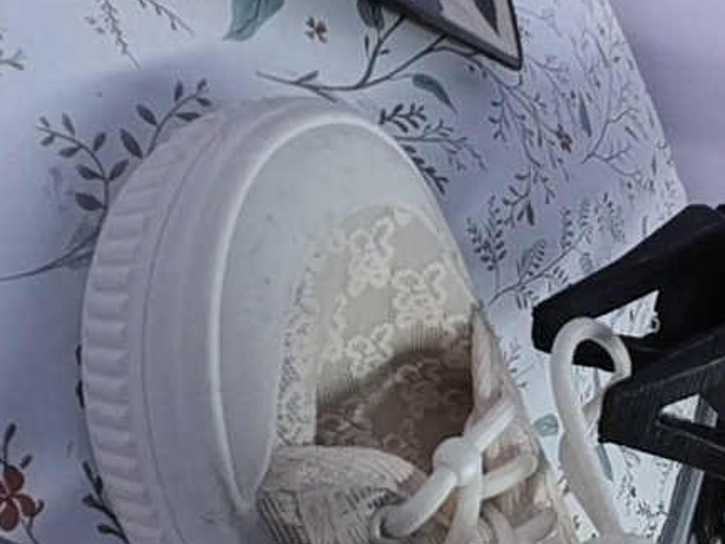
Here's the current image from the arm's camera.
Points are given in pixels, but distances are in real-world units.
Operator: Please compute the straight-line distance between pixel (365, 37) and pixel (678, 442). Tell me briefly.
Robot: Somewhere around 17.3 centimetres.
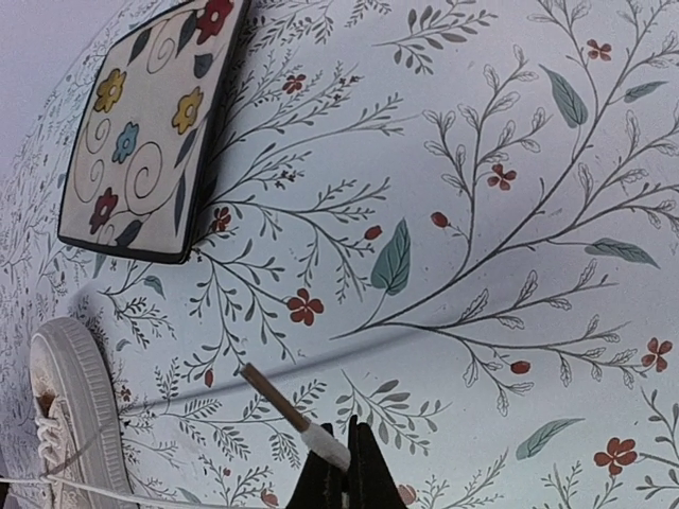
Operator: Please compute the straight-line distance between pixel (616, 198) and pixel (277, 52). Tell me briefly.
Robot: Somewhere around 20.4 centimetres.
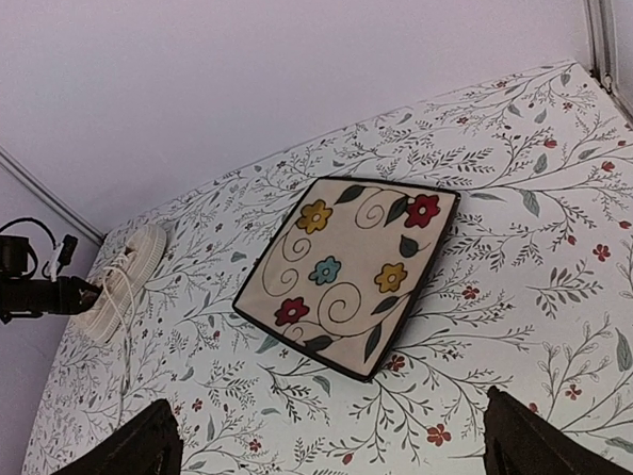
Operator: Please compute the straight-line distance between pixel (182, 327) and pixel (188, 292). Tell me briefly.
Robot: Somewhere around 6.2 centimetres.
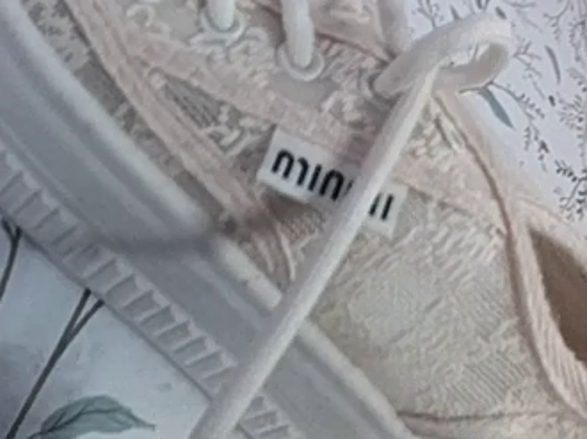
Operator: Please compute the straight-line distance between pixel (68, 175) and pixel (317, 308). Tell me briefly.
Robot: Somewhere around 5.0 centimetres.
